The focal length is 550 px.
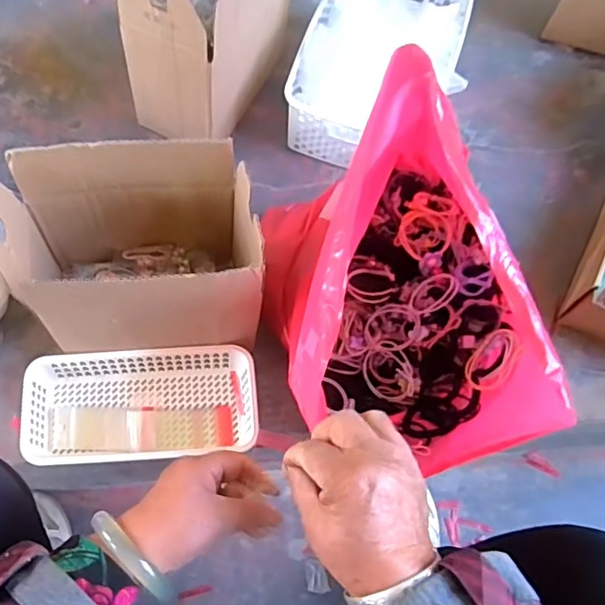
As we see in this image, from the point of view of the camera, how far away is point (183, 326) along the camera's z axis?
0.577 meters

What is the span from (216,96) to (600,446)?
2.416 feet

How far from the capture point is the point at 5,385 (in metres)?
0.620

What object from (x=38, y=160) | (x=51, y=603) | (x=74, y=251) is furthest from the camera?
(x=74, y=251)

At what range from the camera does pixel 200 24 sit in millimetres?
652

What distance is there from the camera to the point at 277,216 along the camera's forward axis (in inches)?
29.07

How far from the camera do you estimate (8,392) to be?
62.0cm

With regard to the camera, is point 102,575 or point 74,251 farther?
point 74,251

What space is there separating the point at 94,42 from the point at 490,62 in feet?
1.997

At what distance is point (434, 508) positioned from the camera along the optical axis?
2.634ft

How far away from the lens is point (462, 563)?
31.2cm

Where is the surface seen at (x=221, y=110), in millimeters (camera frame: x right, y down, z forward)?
(-118, -247, 766)

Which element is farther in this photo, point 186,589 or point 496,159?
point 496,159

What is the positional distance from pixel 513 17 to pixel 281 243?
0.629 m

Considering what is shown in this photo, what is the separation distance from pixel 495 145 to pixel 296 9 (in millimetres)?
395

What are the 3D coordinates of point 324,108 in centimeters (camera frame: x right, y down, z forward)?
(1.7, -25.2, 80.6)

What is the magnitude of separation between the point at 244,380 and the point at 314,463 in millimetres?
341

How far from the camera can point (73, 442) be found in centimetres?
60.0

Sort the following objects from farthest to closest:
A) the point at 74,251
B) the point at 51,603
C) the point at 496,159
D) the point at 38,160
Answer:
the point at 496,159
the point at 74,251
the point at 38,160
the point at 51,603

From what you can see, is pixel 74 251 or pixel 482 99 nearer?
pixel 74 251

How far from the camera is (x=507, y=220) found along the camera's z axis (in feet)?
2.780

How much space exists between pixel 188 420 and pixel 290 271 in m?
0.214

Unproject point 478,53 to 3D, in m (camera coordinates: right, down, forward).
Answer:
(0.250, -0.364, 0.966)
